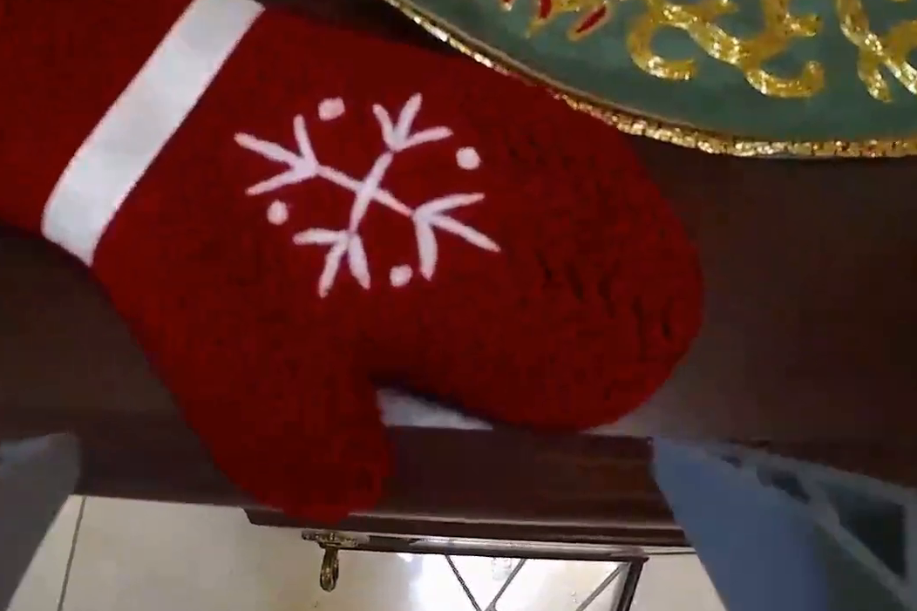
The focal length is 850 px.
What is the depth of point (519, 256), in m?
0.12
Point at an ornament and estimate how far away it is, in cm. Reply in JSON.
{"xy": [302, 207], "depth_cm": 12.1}
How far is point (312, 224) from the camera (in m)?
0.12
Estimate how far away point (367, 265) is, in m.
0.12
